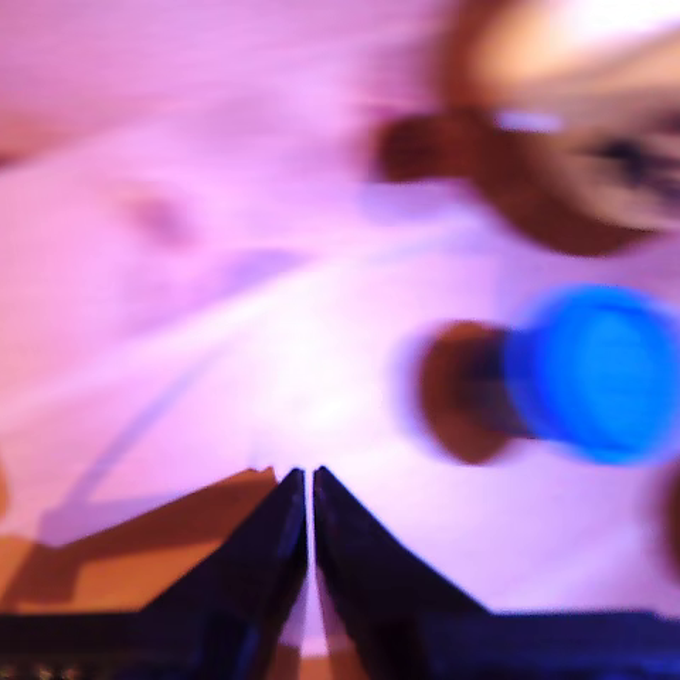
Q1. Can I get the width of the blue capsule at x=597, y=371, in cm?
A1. 3.7 centimetres.

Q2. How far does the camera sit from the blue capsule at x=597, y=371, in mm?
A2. 132 millimetres.

